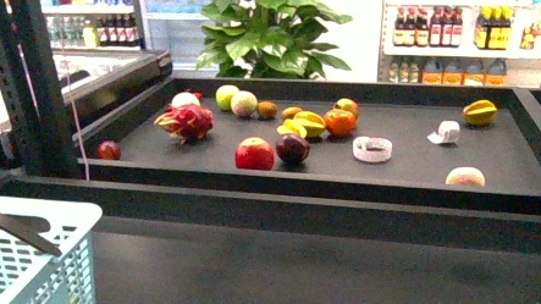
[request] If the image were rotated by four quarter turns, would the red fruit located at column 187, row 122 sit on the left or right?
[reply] left
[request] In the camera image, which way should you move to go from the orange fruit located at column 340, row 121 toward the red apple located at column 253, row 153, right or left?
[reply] left
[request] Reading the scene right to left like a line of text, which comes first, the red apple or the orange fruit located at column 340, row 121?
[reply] the orange fruit
